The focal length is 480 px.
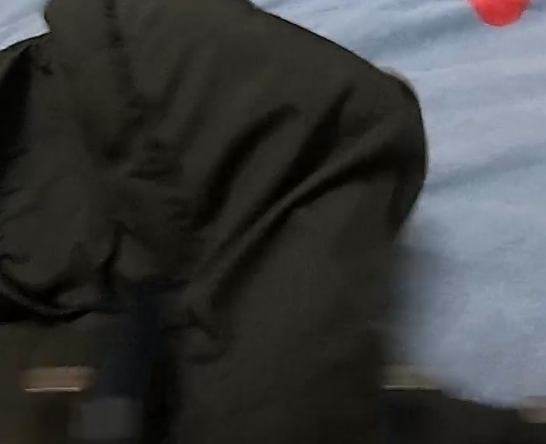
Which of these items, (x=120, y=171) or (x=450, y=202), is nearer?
(x=120, y=171)

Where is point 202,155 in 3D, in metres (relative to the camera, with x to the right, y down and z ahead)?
(-0.019, -0.018, 0.128)

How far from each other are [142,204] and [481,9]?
0.732ft

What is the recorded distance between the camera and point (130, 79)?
0.135 meters

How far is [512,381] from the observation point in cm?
15.0

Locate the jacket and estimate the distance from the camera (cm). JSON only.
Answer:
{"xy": [164, 169], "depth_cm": 13.1}

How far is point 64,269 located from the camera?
0.152 metres

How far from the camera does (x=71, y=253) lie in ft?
0.501

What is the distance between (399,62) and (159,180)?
160 millimetres

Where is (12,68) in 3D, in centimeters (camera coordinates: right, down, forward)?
(-9.5, -5.4, 15.0)

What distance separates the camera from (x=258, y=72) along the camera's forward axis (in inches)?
5.14

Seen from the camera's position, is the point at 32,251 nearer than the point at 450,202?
Yes

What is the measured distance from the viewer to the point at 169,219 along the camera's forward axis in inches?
5.19

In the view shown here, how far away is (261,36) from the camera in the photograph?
133 mm

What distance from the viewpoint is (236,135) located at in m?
0.126

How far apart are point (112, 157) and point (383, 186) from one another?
3.12 inches

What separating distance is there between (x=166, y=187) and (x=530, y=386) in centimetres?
14.2

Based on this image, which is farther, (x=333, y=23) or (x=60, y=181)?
(x=333, y=23)
